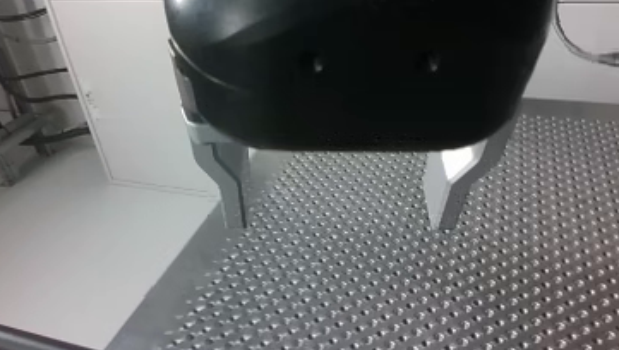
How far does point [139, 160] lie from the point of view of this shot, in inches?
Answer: Approximately 73.8 in
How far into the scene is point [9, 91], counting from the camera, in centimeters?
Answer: Approximately 207.4 cm
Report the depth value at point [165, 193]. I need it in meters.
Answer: Approximately 1.926 m
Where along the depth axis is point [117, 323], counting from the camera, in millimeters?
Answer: Approximately 1408 mm
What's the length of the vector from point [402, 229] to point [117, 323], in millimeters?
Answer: Approximately 1084 mm
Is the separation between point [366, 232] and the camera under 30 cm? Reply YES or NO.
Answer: NO
